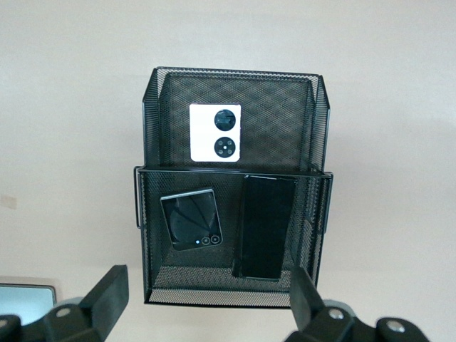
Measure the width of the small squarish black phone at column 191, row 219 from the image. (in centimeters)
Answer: Around 7.1 cm
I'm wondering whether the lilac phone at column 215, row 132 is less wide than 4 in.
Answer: Yep
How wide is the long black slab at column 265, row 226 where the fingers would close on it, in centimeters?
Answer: Around 6.7 cm
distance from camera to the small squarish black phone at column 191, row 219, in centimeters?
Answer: Around 37.7 cm
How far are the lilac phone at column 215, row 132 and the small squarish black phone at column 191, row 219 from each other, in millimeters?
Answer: Around 129 mm
